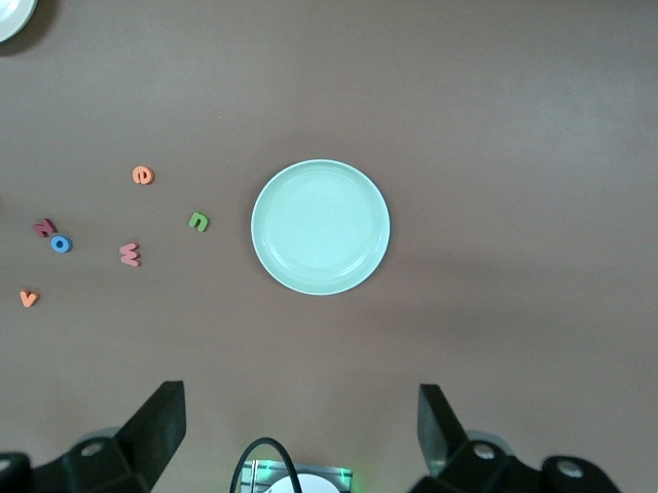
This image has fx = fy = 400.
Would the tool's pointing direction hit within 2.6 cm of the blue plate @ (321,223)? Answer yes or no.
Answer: no
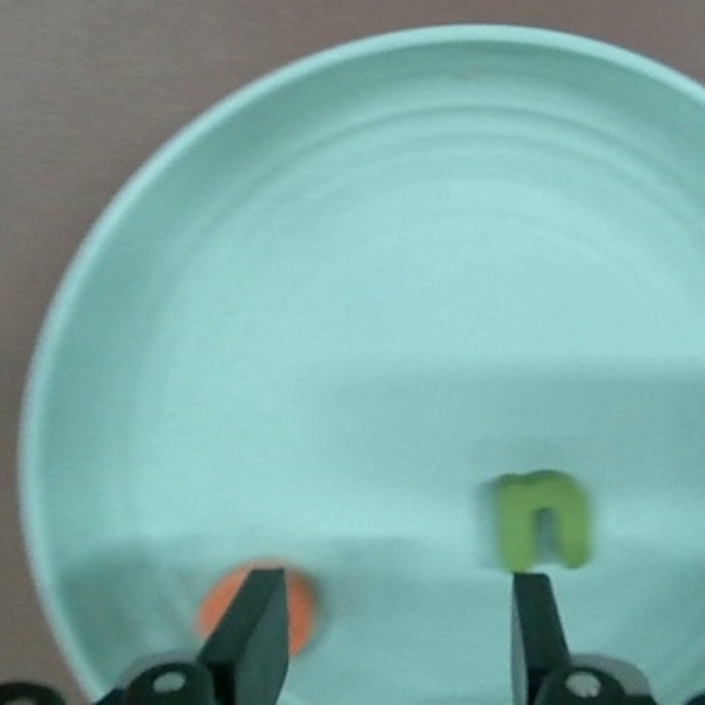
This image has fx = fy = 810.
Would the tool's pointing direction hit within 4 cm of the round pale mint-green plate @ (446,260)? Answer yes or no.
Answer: no
